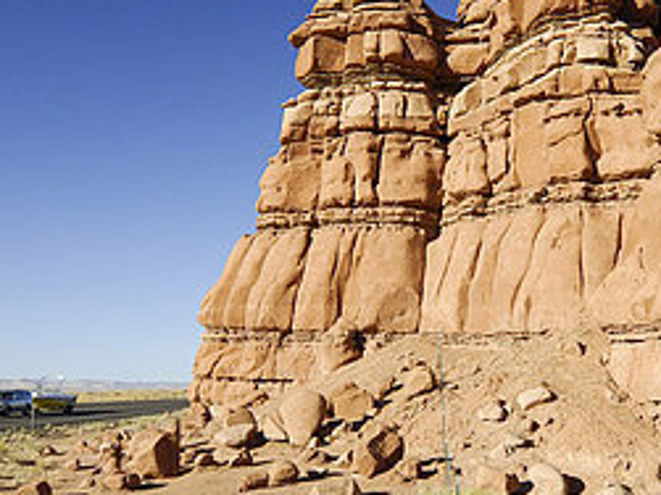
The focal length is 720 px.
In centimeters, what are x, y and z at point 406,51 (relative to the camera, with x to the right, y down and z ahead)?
(436, -1094, 3934)

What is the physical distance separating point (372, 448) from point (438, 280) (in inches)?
517

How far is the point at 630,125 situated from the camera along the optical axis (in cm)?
2797

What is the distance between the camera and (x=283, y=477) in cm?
2244

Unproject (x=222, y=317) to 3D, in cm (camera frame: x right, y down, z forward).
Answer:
(-538, 356, 4068)

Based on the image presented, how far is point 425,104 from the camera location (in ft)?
128

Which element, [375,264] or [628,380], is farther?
[375,264]

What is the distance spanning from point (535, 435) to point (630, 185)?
11.8 m

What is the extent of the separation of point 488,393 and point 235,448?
937cm

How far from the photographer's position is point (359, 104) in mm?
39864

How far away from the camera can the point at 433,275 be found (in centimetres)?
3470

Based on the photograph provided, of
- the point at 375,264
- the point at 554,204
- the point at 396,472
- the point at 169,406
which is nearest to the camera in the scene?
the point at 396,472

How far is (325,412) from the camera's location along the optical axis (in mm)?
27842

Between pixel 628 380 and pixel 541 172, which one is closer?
pixel 628 380

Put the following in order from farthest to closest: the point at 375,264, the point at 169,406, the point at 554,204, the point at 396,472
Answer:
1. the point at 169,406
2. the point at 375,264
3. the point at 554,204
4. the point at 396,472

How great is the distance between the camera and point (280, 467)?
22.6m

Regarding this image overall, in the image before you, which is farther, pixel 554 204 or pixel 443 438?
pixel 554 204

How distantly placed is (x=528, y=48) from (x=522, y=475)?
20.7 metres

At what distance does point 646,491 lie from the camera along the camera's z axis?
1751 cm

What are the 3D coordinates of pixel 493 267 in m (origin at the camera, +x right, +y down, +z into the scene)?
(7.21, 0.84, 30.98)

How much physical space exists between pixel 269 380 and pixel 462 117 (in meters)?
16.7

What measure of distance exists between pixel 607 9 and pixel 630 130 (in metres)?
6.49

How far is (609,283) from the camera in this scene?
24884mm
